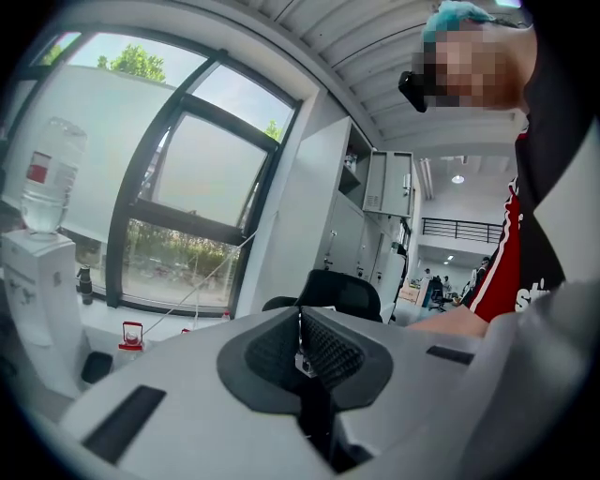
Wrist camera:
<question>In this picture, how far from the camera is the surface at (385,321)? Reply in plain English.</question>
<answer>Approximately 127.4 centimetres.</answer>
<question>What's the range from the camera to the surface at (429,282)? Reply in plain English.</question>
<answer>I'd say 356.8 centimetres.</answer>
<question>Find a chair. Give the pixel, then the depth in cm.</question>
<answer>(343,292), 51.8 centimetres</answer>
